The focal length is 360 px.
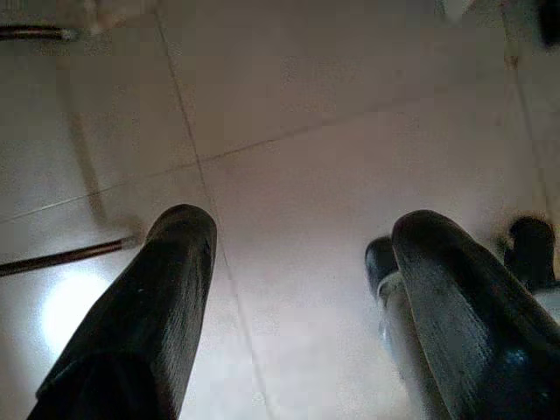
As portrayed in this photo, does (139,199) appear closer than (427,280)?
No

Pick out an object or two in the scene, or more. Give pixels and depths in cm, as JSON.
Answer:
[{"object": "tiled floor", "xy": [332, 115], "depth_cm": 67.9}]

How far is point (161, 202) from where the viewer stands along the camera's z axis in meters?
0.73

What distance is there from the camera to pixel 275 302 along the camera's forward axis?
698mm

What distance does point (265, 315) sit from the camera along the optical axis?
27.63 inches

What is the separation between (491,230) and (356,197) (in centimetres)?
25.0

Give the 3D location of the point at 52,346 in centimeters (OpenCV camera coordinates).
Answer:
(-50.2, 29.4, 76.8)

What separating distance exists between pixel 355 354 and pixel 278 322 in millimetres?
158

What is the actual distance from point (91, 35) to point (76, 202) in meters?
0.35

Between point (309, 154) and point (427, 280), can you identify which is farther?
point (309, 154)

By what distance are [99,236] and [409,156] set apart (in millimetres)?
643

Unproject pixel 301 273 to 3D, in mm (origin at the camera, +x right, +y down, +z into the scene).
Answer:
(33, 121, 688)

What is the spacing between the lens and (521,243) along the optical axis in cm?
62.0

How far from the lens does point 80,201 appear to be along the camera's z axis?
751 mm

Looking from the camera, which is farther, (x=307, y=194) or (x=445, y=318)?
(x=307, y=194)

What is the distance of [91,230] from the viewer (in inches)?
29.41

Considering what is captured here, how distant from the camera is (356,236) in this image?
0.67 metres

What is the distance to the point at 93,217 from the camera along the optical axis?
0.75 metres
